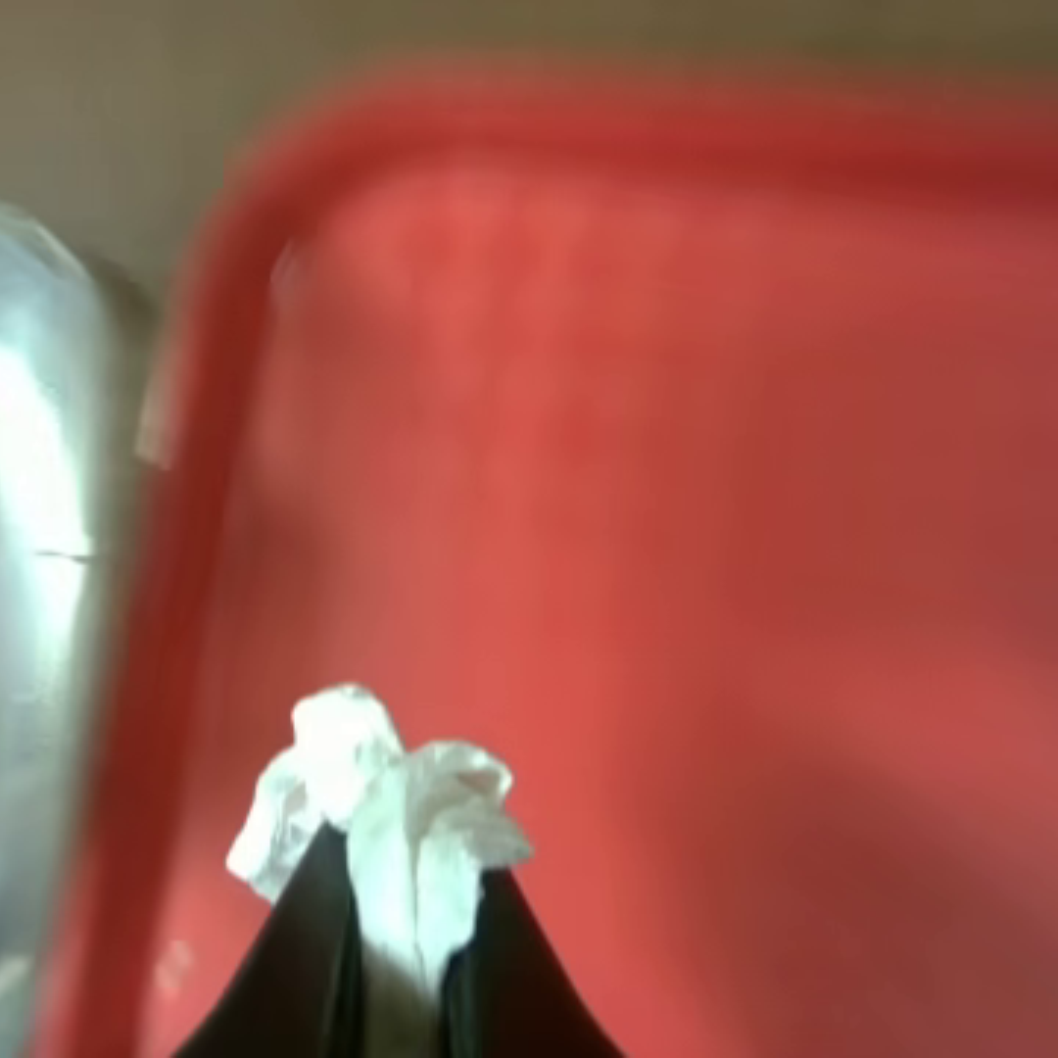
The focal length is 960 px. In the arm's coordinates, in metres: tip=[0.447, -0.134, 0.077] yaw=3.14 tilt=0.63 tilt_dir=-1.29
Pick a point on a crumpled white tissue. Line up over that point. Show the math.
Crumpled white tissue: at (386, 777)
Where the gripper would land: (492, 780)
Gap right in the picture: about 0.000 m
Gap up in the picture: about 0.009 m
Picture right, in the arm's axes = (cos(yaw), sin(yaw)) = (cos(3.14), sin(3.14)) = (-1.000, 0.002)
Picture up, in the arm's axes = (-sin(yaw), cos(yaw)) = (-0.002, -1.000)
Move = gap right * picture right + gap up * picture up = 0.000 * (-1.000, 0.002) + 0.009 * (-0.002, -1.000) = (0.000, -0.009) m
New position = tip + move = (0.447, -0.134) + (0.000, -0.009) = (0.447, -0.143) m
Length of the move = sqrt(0.000^2 + (-0.009)^2) = 0.009 m
Lined up already (within 0.02 m)? 0.009 < 0.02, so yes
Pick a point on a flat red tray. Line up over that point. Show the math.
Flat red tray: at (794, 442)
Where the gripper would land: (492, 780)
Gap right in the picture: about 0.055 m
Gap up in the picture: about 0.060 m
Picture right, in the arm's axes = (cos(yaw), sin(yaw)) = (cos(3.14), sin(3.14)) = (-1.000, 0.002)
Picture up, in the arm's axes = (-sin(yaw), cos(yaw)) = (-0.002, -1.000)
Move = gap right * picture right + gap up * picture up = 0.055 * (-1.000, 0.002) + 0.060 * (-0.002, -1.000) = (-0.055, -0.060) m
New position = tip + move = (0.447, -0.134) + (-0.055, -0.060) = (0.392, -0.194) m
Length of the move = sqrt((-0.055)^2 + (-0.060)^2) = 0.081 m
Lined up already (within 0.02 m)? 0.081 >= 0.02, so no
